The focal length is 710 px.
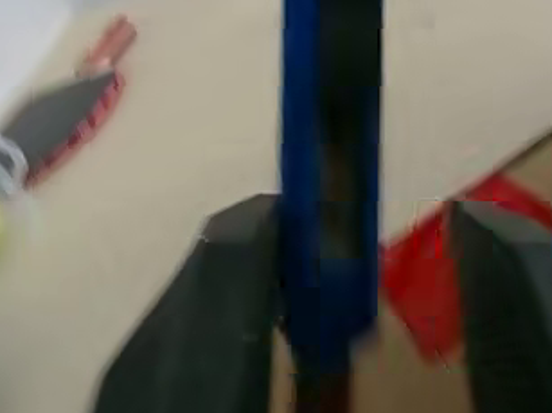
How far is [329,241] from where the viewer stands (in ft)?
0.316

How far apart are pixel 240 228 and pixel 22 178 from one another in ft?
1.696

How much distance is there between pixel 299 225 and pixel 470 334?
27 mm

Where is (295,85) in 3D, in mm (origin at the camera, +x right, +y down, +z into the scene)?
(3, -17, 98)

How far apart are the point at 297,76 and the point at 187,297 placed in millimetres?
38

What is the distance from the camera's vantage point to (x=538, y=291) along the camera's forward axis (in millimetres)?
71

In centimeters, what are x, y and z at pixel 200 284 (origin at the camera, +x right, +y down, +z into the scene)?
(-0.8, 0.8, 7.6)

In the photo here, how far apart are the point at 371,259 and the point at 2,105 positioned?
739mm

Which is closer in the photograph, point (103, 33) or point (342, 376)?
point (342, 376)

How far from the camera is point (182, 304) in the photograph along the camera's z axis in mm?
74

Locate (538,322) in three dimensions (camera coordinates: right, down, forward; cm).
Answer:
(2.6, 1.1, 6.9)

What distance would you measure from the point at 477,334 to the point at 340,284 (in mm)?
21

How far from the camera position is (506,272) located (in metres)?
0.080

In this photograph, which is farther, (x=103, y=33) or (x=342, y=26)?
(x=103, y=33)

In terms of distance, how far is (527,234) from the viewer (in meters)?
0.084

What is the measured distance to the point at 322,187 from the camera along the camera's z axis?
0.311 feet

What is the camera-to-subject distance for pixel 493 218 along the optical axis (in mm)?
94

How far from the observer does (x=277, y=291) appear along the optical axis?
3.74 inches

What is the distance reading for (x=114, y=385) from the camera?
6.9 centimetres
